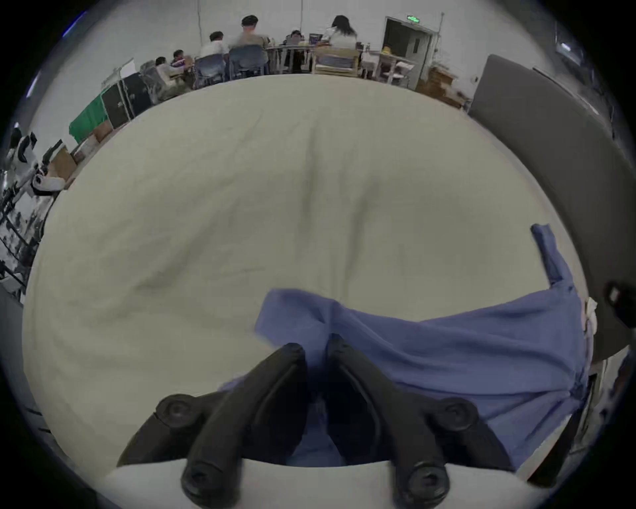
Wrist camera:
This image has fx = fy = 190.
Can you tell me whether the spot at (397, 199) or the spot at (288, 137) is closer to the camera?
spot at (397, 199)

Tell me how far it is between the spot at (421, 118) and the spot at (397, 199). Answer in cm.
38.6

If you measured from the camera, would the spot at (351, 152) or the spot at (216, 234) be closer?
spot at (216, 234)

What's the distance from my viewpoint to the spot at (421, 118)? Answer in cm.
35.5

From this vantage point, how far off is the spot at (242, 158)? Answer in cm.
20.9

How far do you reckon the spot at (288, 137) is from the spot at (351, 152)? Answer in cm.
9.6

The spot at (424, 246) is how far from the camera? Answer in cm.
16.1

